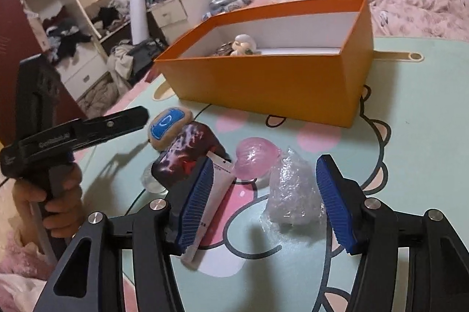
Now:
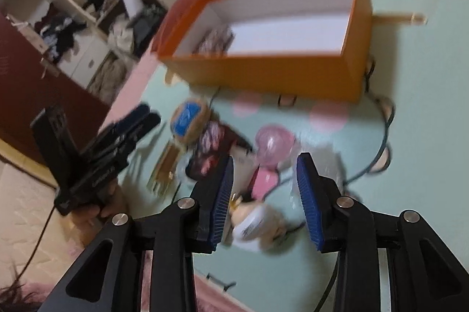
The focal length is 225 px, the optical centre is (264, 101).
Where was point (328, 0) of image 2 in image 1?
[329, 36]
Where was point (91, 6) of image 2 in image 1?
[100, 22]
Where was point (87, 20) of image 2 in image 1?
[92, 34]
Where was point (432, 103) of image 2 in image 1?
[429, 126]
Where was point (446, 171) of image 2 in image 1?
[450, 190]
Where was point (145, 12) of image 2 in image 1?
[148, 43]
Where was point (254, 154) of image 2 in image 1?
[232, 165]
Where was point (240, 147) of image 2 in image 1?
[218, 156]
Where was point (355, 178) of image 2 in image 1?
hidden
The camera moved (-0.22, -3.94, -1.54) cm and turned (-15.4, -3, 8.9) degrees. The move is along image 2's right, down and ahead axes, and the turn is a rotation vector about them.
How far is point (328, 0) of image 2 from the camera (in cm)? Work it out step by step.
In image 1: (329, 36)
Lens distortion: too large to triangulate
Depth ≈ 24.4 cm
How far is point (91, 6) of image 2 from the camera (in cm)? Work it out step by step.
In image 1: (100, 22)
Lens distortion: too large to triangulate
Depth ≈ 152.3 cm
